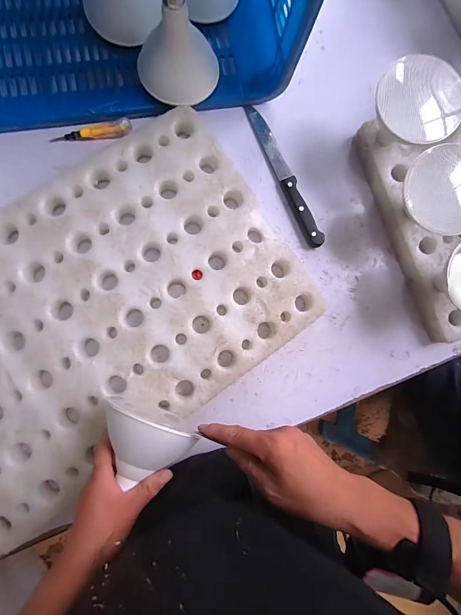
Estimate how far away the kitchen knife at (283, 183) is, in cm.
49.8
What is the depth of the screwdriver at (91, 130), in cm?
46.2
